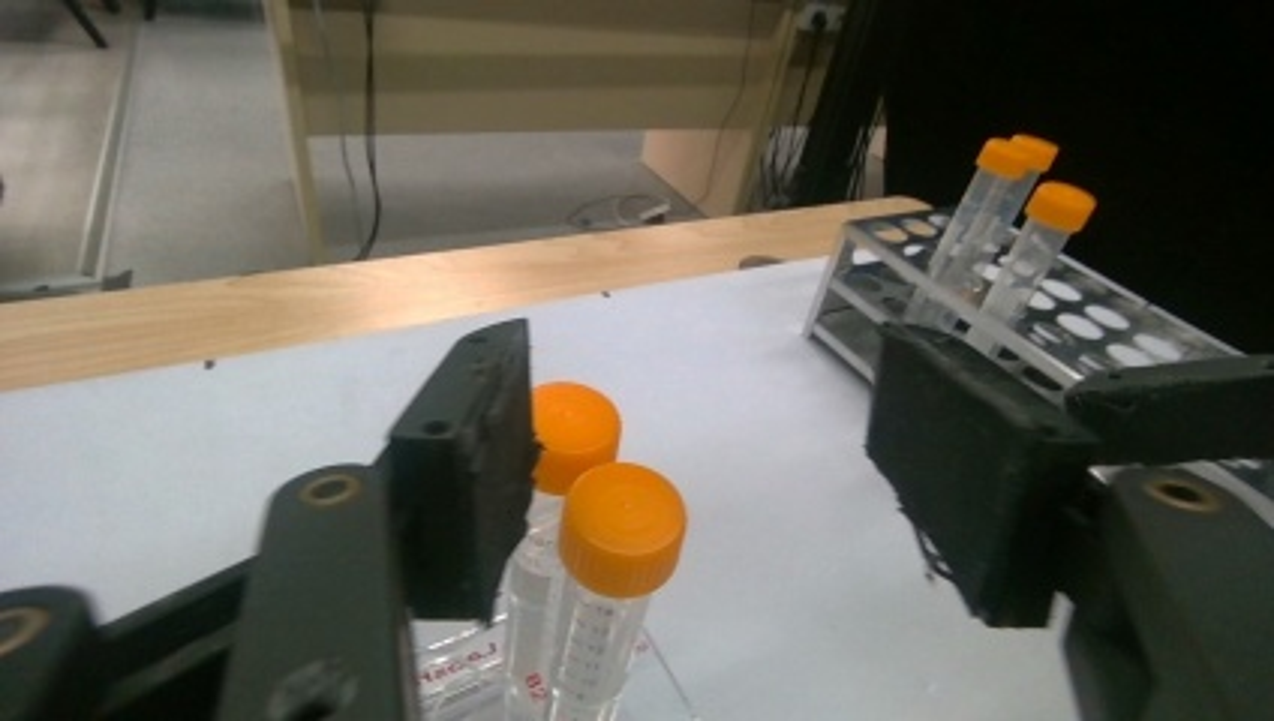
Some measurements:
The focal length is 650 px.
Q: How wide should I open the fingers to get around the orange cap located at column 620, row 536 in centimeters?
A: 1.9 cm
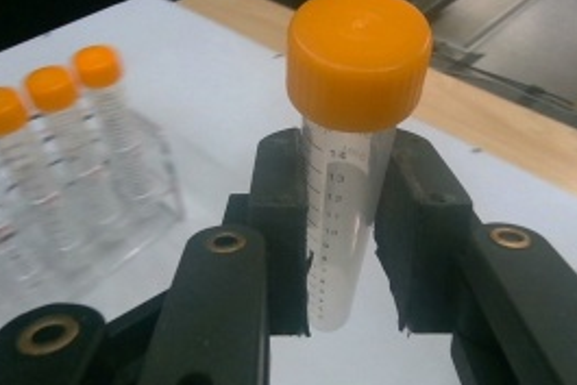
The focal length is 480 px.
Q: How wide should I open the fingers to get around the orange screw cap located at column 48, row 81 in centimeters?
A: 1.9 cm
